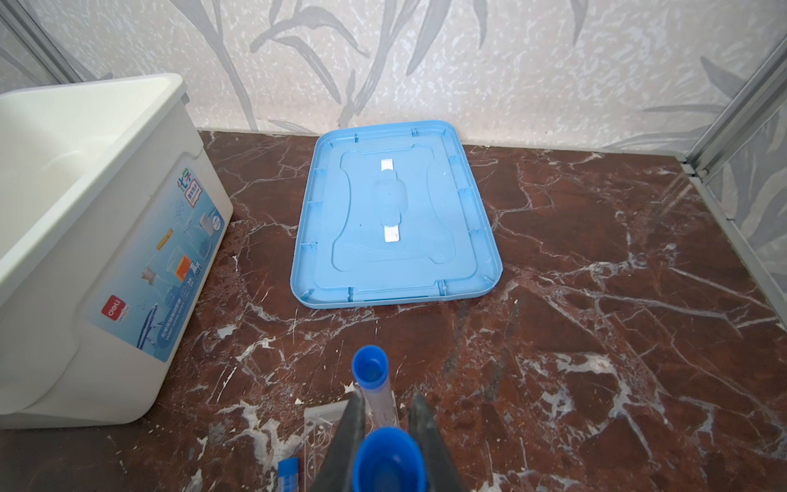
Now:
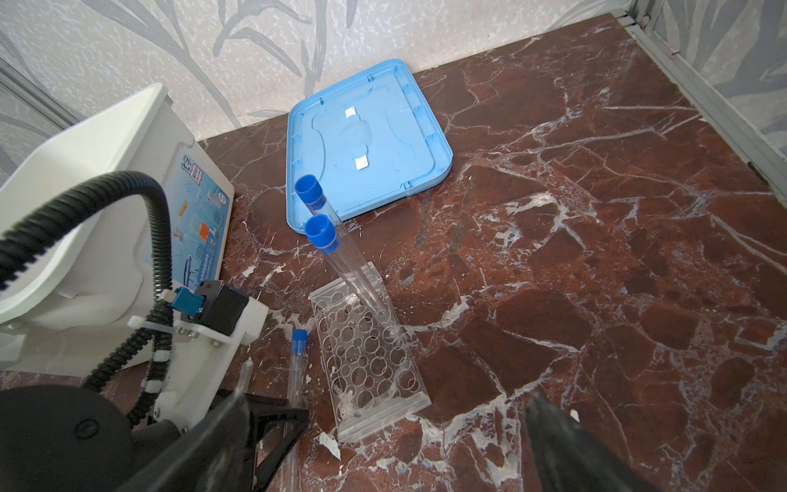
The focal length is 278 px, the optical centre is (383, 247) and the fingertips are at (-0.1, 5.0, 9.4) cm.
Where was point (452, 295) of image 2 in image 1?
[482, 468]
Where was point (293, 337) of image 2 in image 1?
[280, 470]
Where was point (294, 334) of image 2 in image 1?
[283, 467]
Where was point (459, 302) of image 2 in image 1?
[490, 483]
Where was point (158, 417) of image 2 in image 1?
out of view
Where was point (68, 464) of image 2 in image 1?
out of view
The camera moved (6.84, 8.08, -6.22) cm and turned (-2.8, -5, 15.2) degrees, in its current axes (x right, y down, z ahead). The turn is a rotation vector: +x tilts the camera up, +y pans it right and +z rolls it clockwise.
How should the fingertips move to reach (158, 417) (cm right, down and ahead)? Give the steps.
Same point in image 1: out of view, so can't triangulate
Estimated depth ~ 17.8 cm
Right of the camera ~ -14.4 cm
Down from the camera ~ 10.2 cm
From the fingertips = (right, down, depth) - fingertips = (-14.4, 10.2, 17.8) - (-0.1, 5.0, 9.4) = (-14.3, 5.2, 8.4) cm
Would closing now pinch that exact spot? no
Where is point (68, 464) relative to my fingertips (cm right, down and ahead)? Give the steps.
Same point in image 1: out of view, so can't triangulate
Estimated depth ~ 9.4 cm
Right of the camera ~ -10.7 cm
Down from the camera ~ 6.9 cm
From the fingertips = (right, down, depth) - fingertips = (-10.7, 6.9, 9.4) - (-0.1, 5.0, 9.4) = (-10.6, 1.9, 0.0) cm
Would closing now pinch that exact spot? no
